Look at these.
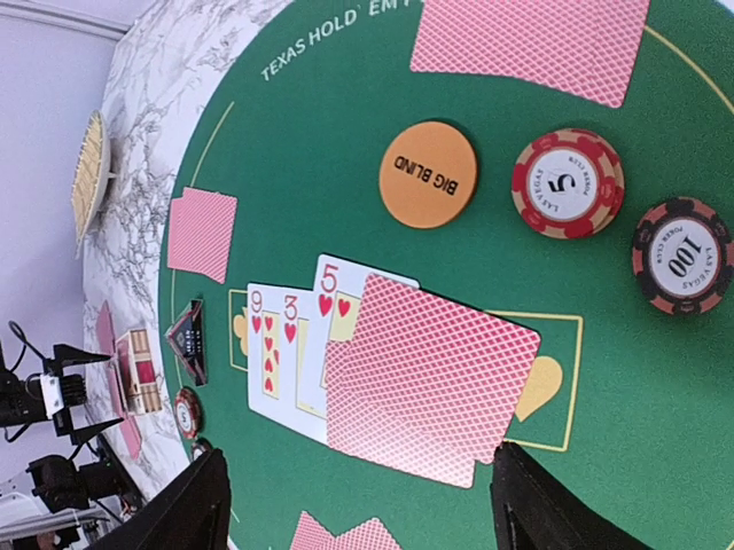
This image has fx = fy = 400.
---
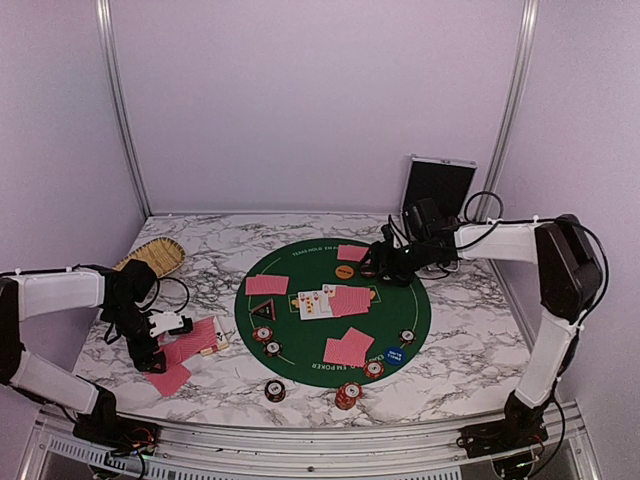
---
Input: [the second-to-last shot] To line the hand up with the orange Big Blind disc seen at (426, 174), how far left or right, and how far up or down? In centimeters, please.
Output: About 3.0 centimeters right and 5.2 centimeters up.
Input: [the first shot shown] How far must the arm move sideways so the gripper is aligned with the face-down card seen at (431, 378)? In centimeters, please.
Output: About 3.3 centimeters right.
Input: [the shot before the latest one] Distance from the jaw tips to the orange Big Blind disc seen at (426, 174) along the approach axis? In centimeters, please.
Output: 11.0 centimeters along the approach axis.
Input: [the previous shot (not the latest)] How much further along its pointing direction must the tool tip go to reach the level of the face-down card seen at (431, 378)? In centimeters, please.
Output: 7.3 centimeters from the fingertips.
